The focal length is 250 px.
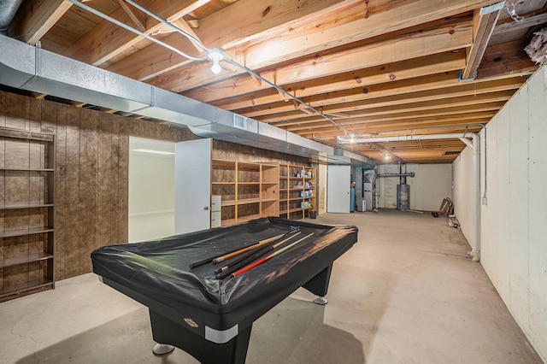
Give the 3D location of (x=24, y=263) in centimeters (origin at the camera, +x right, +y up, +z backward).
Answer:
(-293, -96, -288)

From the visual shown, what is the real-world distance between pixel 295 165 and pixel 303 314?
17.1 feet

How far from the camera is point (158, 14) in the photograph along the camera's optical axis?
62.1 inches

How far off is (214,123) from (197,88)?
0.52 meters

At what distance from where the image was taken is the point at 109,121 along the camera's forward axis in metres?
3.64

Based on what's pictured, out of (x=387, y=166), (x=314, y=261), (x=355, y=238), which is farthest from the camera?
(x=387, y=166)

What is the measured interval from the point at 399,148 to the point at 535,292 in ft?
17.6

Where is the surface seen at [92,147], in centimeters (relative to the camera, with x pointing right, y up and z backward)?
(-255, 49, -346)

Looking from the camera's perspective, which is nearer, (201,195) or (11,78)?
(11,78)

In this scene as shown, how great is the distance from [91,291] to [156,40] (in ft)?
9.41

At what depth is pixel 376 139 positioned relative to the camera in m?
5.02

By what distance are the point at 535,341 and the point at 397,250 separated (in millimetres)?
2690

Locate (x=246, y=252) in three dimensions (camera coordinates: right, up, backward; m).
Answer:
(-0.21, -0.56, -1.95)

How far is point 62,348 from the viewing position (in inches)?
75.2

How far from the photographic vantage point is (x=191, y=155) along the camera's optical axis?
4.18 m

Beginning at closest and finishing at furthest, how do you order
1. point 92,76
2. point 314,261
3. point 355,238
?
point 314,261 < point 92,76 < point 355,238

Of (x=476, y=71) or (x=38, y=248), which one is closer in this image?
(x=476, y=71)

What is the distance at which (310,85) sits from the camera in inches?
111

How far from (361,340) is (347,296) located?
77cm

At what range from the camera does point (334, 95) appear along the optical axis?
3080 mm

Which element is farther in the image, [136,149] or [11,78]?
[136,149]

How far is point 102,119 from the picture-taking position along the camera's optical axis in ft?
11.7

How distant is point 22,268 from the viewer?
2.89 metres
